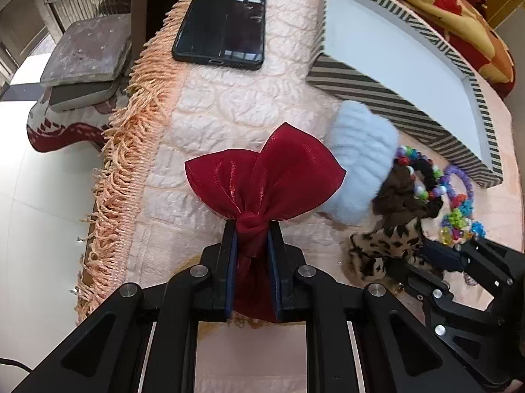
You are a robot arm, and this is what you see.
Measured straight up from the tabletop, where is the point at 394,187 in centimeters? About 1.6 centimetres.
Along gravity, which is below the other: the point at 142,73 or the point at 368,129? The point at 142,73.
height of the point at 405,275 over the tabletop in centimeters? About 2.7 centimetres.
